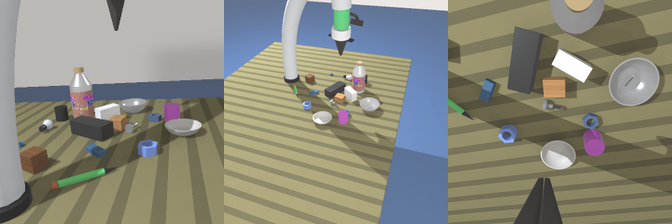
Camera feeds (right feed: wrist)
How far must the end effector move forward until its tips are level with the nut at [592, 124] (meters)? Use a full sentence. The axial distance from the jaws to the nut at [592, 124] is 0.239 m.
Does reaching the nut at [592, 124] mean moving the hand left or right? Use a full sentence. With respect to the fingers, the nut at [592, 124] is located on the right.
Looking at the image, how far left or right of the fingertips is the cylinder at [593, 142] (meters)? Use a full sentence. The lateral move that lines the hand up with the cylinder at [593, 142] is 0.086 m to the right.
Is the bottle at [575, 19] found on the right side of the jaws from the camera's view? Yes
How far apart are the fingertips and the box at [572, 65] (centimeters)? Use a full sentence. The separation between the fingertips and the box at [572, 65] measures 21.5 cm.
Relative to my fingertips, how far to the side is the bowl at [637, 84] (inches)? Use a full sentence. Relative to the jaws, the side-to-side position of the bowl at [637, 84] is 6.8 in to the right.
